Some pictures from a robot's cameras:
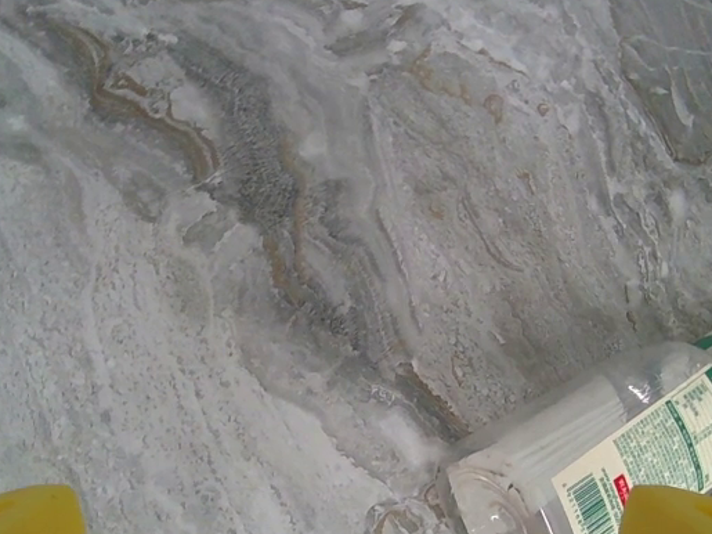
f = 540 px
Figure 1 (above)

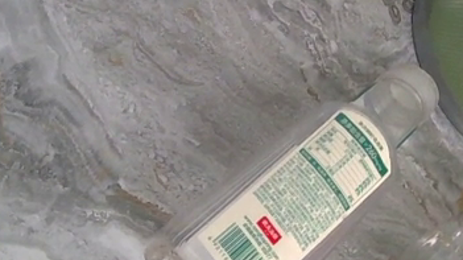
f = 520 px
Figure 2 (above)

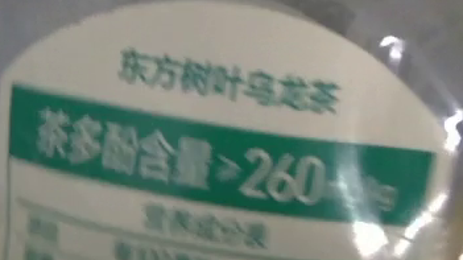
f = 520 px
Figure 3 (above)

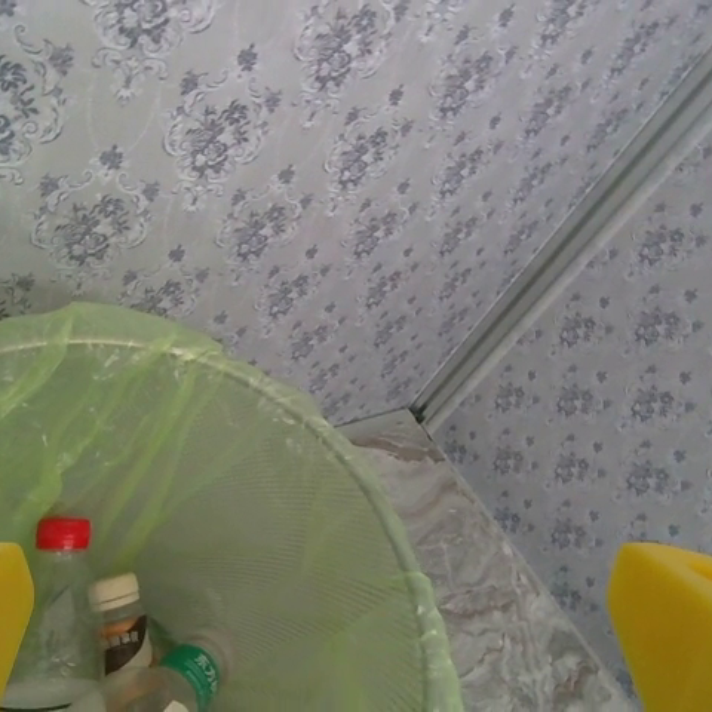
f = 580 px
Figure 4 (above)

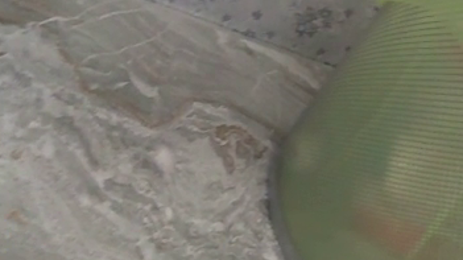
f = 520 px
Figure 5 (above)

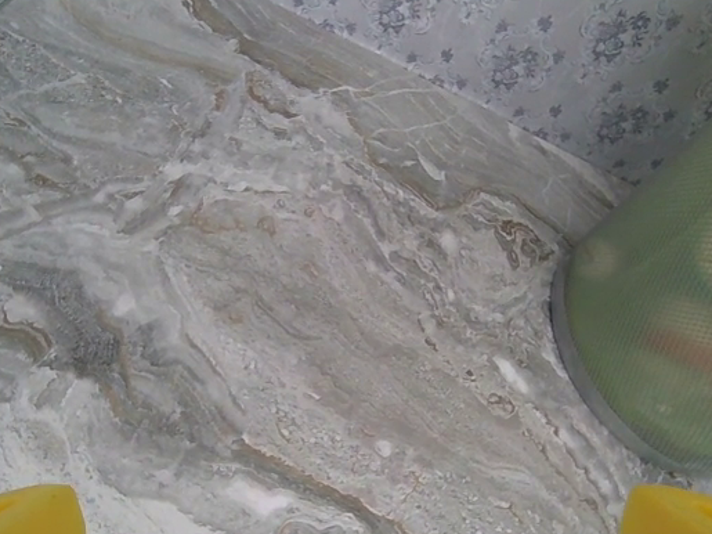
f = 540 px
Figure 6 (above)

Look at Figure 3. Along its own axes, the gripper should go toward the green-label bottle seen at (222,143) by 0in left and 2in up.
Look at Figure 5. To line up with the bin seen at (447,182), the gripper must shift right.
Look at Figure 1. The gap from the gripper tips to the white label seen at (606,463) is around 5in.
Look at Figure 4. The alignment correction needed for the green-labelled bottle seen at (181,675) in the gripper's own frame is 3in left and 10in down.
